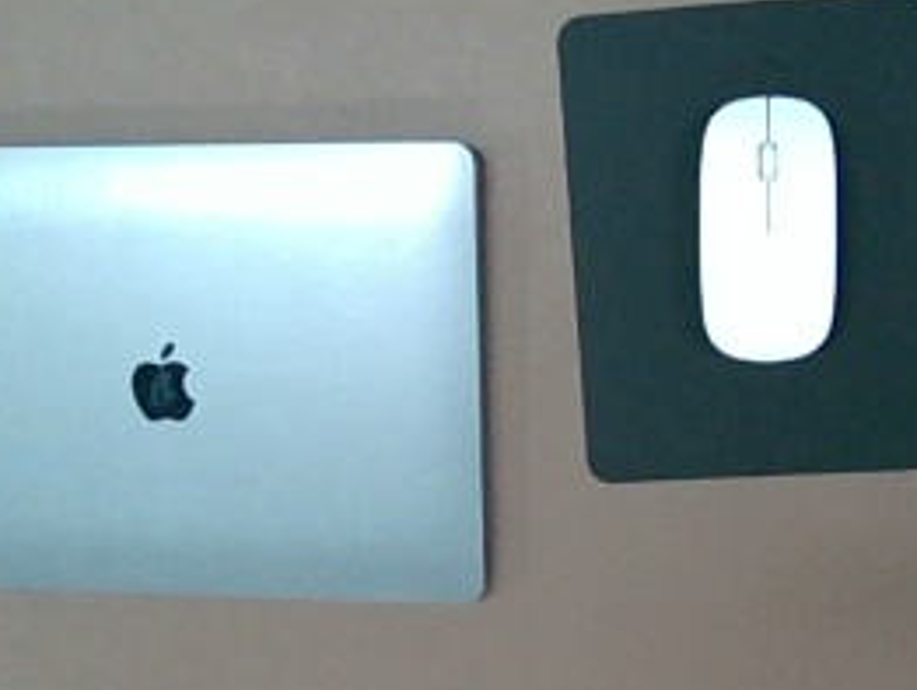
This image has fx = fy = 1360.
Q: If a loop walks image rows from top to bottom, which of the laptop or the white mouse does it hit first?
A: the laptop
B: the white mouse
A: B
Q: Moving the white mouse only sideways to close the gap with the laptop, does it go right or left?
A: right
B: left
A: B
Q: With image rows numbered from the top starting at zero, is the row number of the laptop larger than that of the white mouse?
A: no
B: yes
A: B
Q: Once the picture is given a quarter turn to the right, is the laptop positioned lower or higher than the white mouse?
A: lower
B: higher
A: B
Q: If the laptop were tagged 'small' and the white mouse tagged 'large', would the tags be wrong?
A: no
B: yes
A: B
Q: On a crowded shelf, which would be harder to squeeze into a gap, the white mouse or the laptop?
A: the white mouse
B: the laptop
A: B
